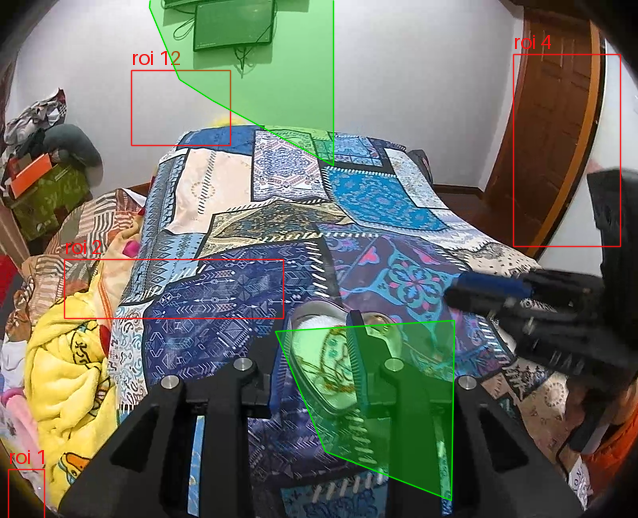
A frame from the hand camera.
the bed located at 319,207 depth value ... 44 centimeters
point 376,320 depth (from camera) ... 22 centimeters
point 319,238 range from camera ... 31 centimeters
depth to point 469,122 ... 144 centimeters
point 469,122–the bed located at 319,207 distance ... 182 centimeters
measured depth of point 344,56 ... 102 centimeters
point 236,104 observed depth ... 108 centimeters
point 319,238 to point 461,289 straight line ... 20 centimeters
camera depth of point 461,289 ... 14 centimeters
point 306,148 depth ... 64 centimeters
